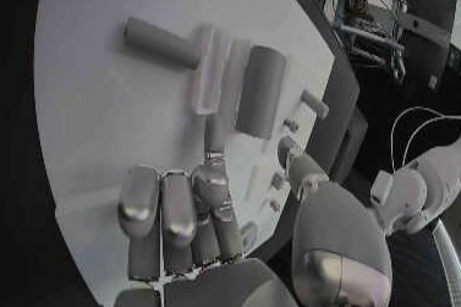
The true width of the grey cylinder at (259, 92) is 3.1 centimetres.
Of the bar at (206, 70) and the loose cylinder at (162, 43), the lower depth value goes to the loose cylinder.
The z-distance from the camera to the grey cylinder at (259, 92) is 12.7 centimetres.
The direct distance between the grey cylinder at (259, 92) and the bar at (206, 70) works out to 4.4 centimetres.
